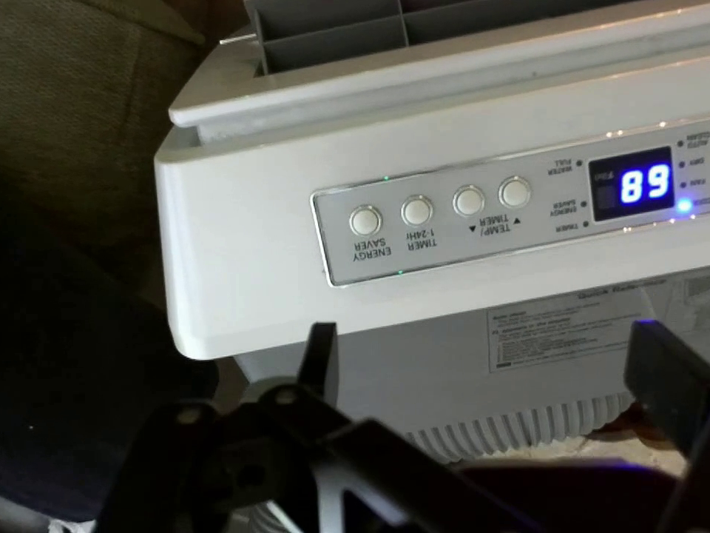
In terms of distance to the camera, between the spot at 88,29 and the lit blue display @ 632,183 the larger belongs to the spot at 88,29.
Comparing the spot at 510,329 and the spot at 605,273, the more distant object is the spot at 510,329.
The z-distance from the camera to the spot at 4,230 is 13 inches.
